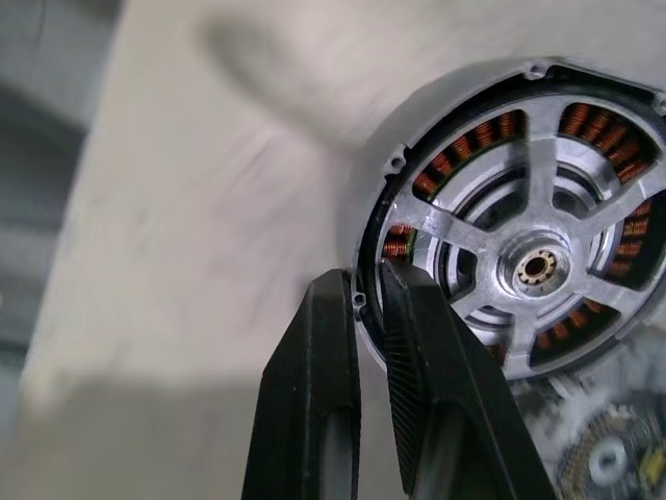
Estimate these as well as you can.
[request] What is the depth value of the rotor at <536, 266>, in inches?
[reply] ~4.5 inches
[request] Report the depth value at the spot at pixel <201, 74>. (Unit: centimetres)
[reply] ~12.9 centimetres
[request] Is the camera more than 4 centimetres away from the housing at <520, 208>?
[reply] yes
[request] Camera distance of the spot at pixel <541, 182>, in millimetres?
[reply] ~106 millimetres
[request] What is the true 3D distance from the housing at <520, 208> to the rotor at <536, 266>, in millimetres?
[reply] ~17 millimetres
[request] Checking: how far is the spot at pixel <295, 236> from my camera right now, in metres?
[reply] ~0.132 metres
